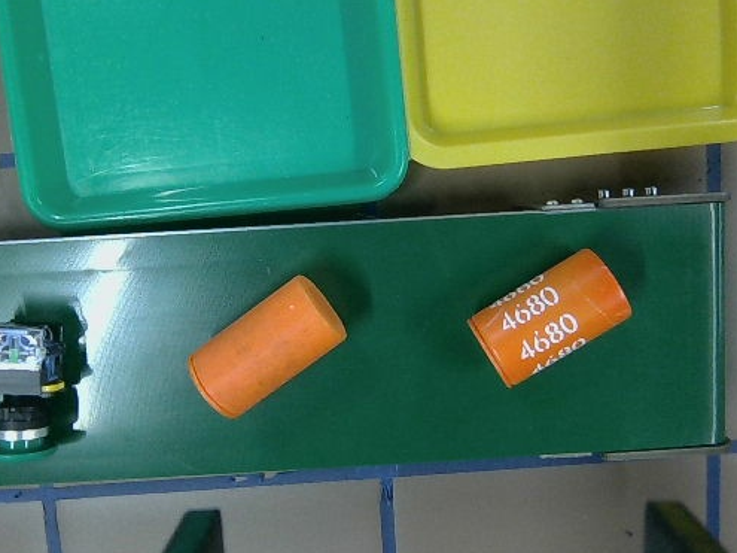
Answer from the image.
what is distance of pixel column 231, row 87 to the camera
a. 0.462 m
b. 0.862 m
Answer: a
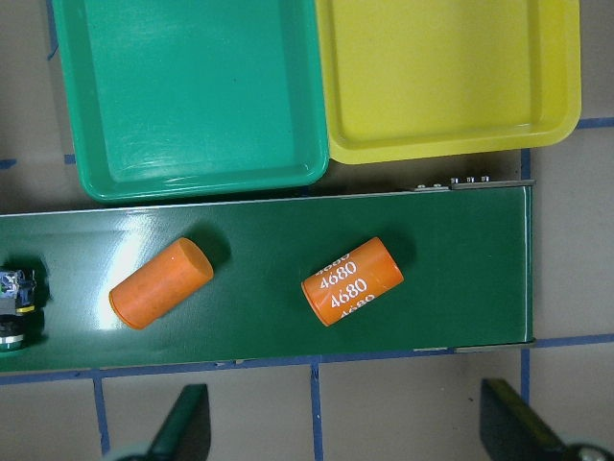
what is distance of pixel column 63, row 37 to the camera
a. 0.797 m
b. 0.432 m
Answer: b
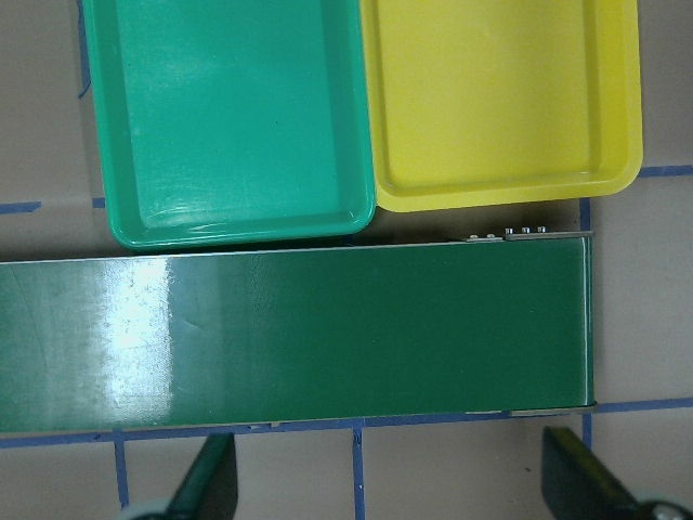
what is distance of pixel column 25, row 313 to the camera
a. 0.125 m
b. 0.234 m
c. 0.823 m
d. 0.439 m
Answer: d
